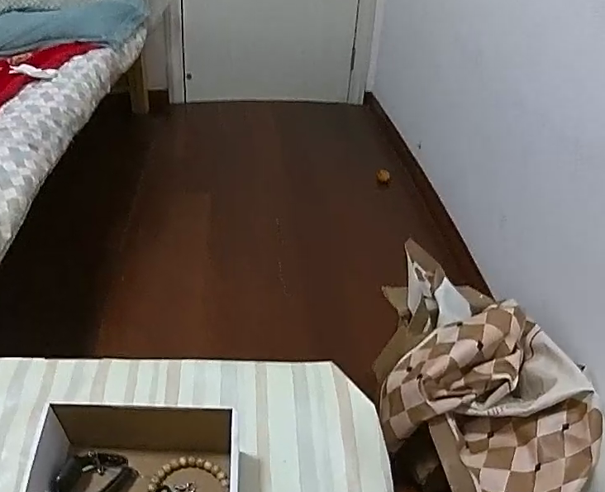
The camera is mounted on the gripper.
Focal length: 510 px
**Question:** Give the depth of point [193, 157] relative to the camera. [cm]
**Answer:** 187.3 cm

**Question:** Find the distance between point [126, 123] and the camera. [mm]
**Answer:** 2121 mm

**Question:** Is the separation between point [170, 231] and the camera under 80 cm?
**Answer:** No

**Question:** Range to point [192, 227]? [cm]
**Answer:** 149.7 cm

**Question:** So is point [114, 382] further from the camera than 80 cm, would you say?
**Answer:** No

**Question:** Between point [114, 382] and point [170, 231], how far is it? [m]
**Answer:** 1.013 m

